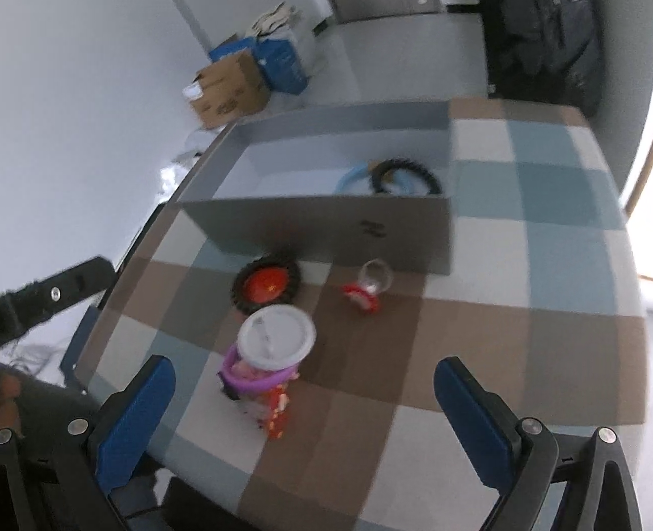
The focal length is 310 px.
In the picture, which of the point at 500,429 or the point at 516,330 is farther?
the point at 516,330

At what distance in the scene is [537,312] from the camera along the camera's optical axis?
0.143m

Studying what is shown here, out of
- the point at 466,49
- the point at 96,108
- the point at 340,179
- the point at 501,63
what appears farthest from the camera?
the point at 466,49

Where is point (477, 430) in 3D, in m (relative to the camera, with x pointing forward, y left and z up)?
(0.072, -0.043, -0.046)

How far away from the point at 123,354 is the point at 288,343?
16.9cm

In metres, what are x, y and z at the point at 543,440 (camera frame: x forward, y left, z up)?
(0.056, -0.056, -0.044)

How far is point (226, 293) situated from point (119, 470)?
17.2cm

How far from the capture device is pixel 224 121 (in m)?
1.073

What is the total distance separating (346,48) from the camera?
1547 millimetres

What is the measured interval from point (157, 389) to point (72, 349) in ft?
3.199

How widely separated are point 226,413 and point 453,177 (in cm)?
18.4

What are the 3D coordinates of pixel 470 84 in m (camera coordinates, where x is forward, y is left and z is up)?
(1.001, -0.586, 0.715)

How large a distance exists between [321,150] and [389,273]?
12.3 cm

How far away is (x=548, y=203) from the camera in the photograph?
175mm

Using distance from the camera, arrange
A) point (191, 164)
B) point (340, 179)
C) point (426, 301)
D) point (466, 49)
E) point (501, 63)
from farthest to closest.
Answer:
point (466, 49), point (191, 164), point (501, 63), point (340, 179), point (426, 301)

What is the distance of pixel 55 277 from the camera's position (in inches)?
4.18

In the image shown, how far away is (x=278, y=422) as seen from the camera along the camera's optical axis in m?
0.148

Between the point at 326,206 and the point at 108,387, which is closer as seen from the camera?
the point at 326,206

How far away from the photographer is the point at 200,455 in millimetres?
154

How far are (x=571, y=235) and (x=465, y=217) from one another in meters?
0.077

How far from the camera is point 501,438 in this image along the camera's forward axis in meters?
0.061

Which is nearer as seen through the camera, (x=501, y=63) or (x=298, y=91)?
(x=501, y=63)

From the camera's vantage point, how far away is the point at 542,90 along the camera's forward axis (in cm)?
31.9
